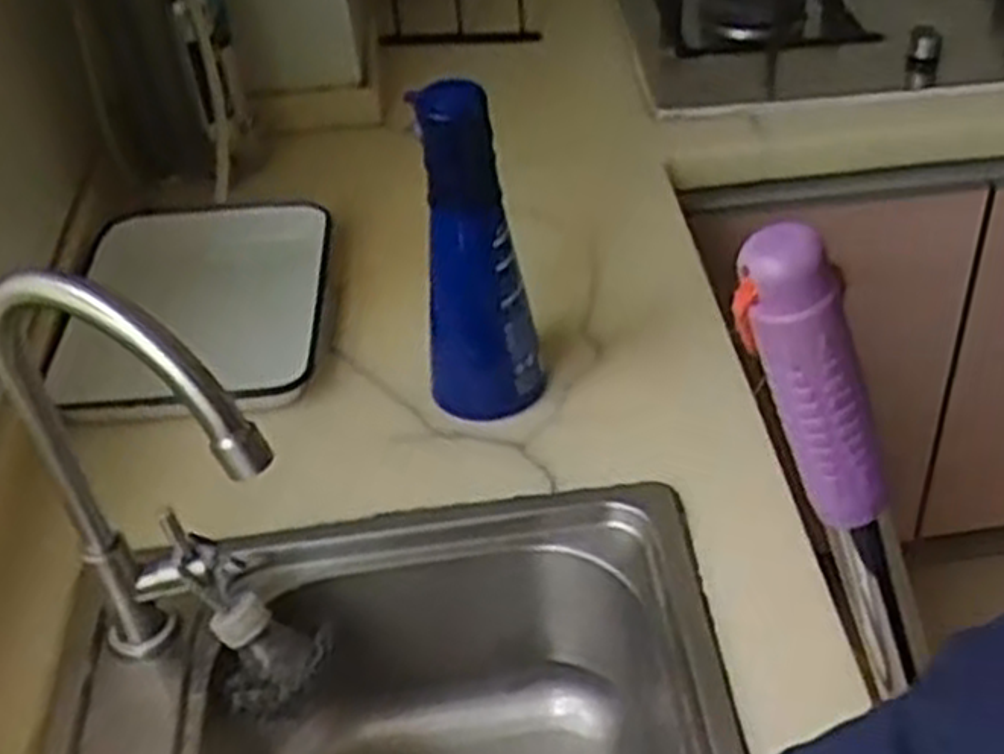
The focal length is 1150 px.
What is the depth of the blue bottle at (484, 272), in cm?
80.8
